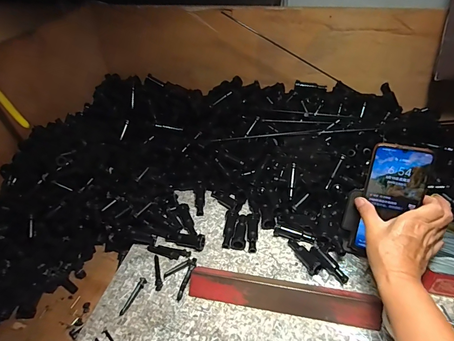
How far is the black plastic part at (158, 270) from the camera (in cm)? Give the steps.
Edges: (157, 255), (159, 291)
Physical span across the view ≈ 5.4 cm
Span in the image = √((159 − 157)² + (291 − 255)²) = 36 px
Focal length ≈ 320 px
Distance from the camera = focal length × physical span / span in the image = 320 × 5.4 / 36 = 48.0 cm
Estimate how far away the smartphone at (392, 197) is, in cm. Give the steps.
Edges: (390, 143), (364, 250)
Physical span across the view ≈ 16.0 cm
Span in the image = √((390 − 364)² + (250 − 143)²) = 110 px
Distance from the camera = focal length × physical span / span in the image = 320 × 16.0 / 110 = 46.5 cm
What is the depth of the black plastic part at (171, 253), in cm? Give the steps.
Edges: (147, 249), (190, 256)
Physical span across the view ≈ 7.1 cm
Span in the image = √((190 − 147)² + (256 − 249)²) = 44 px
Distance from the camera = focal length × physical span / span in the image = 320 × 7.1 / 44 = 51.6 cm
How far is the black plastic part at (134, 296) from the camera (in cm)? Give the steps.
Edges: (144, 277), (121, 315)
Physical span across the view ≈ 6.4 cm
Span in the image = √((144 − 121)² + (315 − 277)²) = 44 px
Distance from the camera = focal length × physical span / span in the image = 320 × 6.4 / 44 = 46.5 cm
